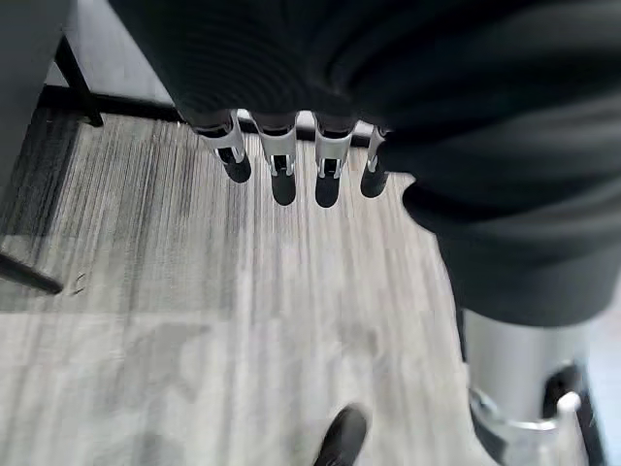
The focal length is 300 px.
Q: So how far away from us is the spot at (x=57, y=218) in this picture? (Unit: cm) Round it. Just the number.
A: 62
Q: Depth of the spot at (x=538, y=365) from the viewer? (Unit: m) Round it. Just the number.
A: 0.09
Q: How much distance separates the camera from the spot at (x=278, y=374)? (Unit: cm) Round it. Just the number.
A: 61
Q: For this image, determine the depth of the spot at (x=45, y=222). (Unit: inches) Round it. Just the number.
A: 24
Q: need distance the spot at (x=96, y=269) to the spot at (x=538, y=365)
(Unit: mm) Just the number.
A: 723
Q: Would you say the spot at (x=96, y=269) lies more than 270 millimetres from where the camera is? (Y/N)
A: Y
